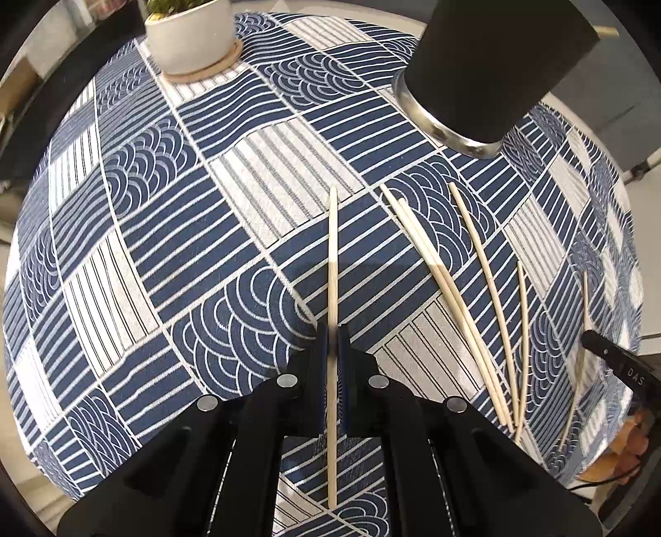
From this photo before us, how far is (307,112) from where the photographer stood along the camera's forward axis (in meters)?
0.155

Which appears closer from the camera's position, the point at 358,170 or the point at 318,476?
the point at 318,476

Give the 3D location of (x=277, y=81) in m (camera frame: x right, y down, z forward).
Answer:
(-0.041, -0.149, 0.159)

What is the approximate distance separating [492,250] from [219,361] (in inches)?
7.35

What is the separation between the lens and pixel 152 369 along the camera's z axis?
11.0 cm

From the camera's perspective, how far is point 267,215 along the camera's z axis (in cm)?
13.6

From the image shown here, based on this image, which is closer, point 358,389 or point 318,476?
point 358,389

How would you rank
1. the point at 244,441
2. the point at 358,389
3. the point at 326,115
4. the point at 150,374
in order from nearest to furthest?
1. the point at 244,441
2. the point at 358,389
3. the point at 150,374
4. the point at 326,115

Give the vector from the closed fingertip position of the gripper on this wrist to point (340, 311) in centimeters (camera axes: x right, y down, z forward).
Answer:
(0.6, -1.3, 0.1)

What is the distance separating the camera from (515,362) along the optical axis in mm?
140

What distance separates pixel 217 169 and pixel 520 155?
0.272 m

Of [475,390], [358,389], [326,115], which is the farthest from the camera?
[326,115]

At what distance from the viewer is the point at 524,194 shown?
172 millimetres

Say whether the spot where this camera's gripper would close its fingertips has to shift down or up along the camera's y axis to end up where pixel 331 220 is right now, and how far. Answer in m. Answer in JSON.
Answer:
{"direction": "up", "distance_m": 0.062}

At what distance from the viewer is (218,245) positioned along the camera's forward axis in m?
0.129

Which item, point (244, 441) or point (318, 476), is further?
point (318, 476)

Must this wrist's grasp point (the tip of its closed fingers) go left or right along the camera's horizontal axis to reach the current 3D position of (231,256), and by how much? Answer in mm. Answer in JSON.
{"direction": "left", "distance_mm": 52}

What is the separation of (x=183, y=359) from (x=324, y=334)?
0.260 feet

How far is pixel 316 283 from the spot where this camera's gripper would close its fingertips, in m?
0.028

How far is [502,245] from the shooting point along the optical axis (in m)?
0.156

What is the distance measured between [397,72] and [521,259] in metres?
0.196

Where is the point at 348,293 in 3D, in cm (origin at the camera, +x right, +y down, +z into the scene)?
(1.0, 1.3, 13.4)

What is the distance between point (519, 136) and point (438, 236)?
19.4 cm

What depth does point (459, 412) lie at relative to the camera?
0.057 meters

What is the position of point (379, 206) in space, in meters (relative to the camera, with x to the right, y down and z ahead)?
(0.030, -0.037, 0.147)

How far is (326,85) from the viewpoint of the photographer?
16.4cm

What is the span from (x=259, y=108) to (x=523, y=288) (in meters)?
0.233
